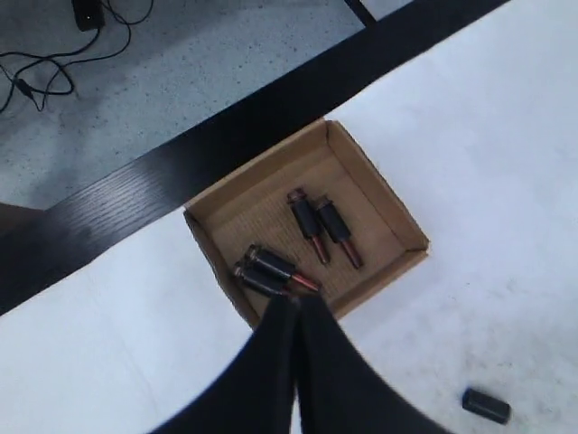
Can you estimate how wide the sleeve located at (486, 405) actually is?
1.8 cm

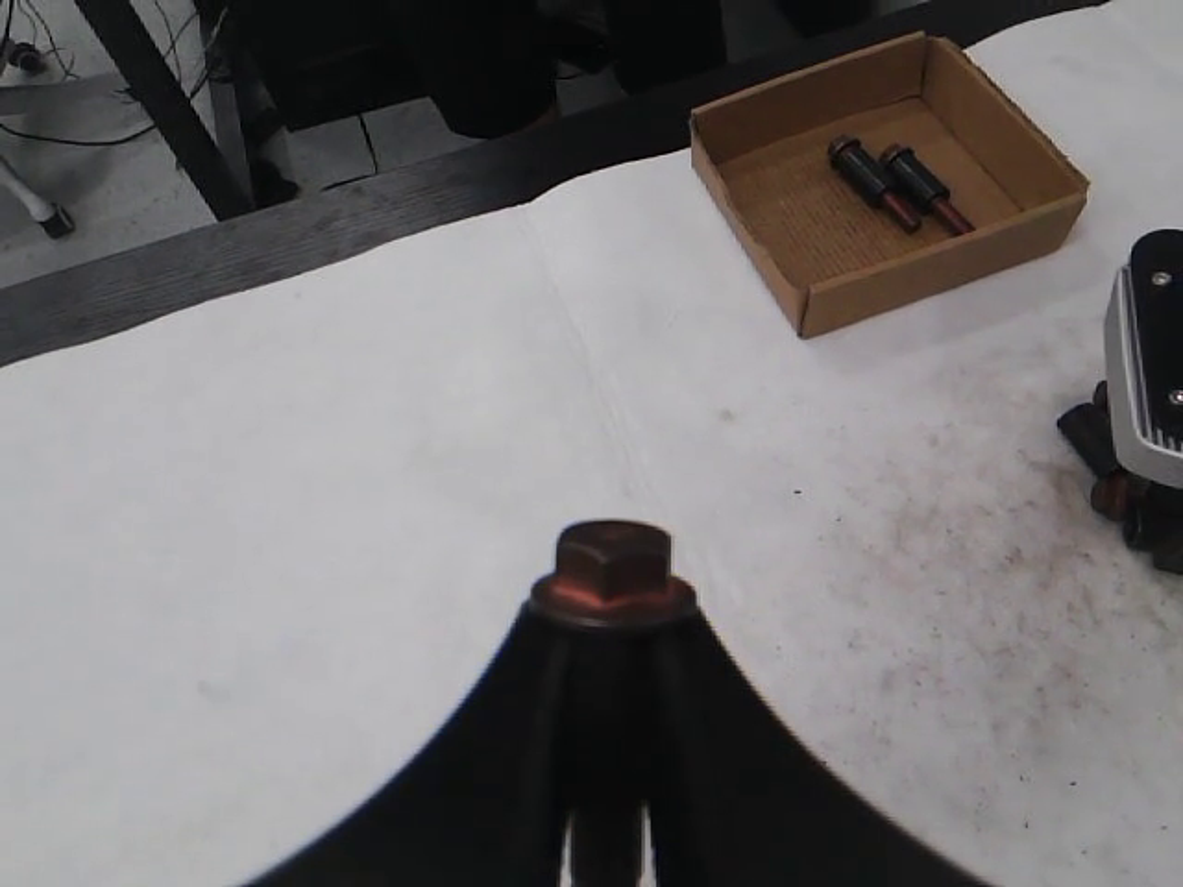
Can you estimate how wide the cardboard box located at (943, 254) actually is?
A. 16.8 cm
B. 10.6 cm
A

